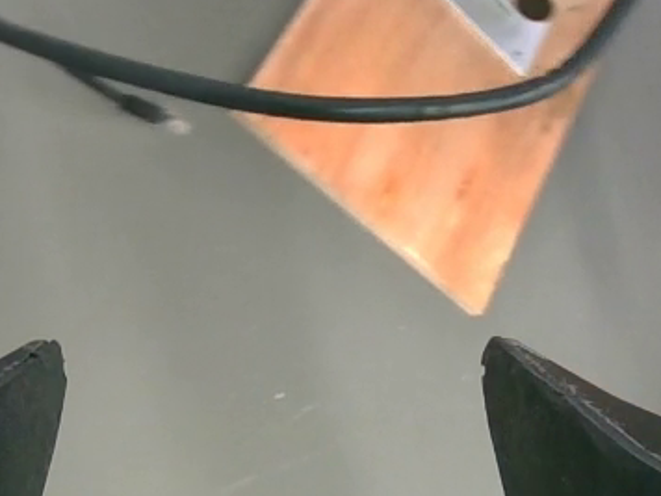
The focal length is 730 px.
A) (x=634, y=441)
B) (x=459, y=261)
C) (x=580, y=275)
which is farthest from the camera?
(x=580, y=275)

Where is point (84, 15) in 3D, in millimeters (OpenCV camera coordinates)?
(-137, -129, 394)

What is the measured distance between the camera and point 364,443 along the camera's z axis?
1.533 ft

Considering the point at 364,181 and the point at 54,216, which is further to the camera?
the point at 364,181

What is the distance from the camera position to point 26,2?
0.378 meters

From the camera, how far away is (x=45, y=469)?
13.3cm

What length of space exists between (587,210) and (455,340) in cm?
17.1

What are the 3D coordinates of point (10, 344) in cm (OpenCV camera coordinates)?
(-16.5, 5.0, 35.9)

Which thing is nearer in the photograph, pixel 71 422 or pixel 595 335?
pixel 71 422

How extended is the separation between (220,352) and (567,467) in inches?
12.97

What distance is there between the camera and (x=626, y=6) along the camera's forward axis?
0.694 ft

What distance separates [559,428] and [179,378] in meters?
0.322

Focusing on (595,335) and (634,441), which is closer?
(634,441)

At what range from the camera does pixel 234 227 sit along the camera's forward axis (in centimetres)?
43.1

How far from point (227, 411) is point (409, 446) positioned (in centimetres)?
13.6

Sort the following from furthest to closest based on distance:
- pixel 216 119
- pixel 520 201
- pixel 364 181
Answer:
1. pixel 520 201
2. pixel 364 181
3. pixel 216 119

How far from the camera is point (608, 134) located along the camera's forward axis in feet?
2.026

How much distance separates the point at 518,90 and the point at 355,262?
0.930ft

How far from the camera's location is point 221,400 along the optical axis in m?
0.418

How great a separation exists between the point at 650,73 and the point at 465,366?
0.328m

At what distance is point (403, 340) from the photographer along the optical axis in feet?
1.608

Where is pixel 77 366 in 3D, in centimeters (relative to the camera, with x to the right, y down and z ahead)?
(-13.6, 6.4, 37.6)

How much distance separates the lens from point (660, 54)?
2.177 ft
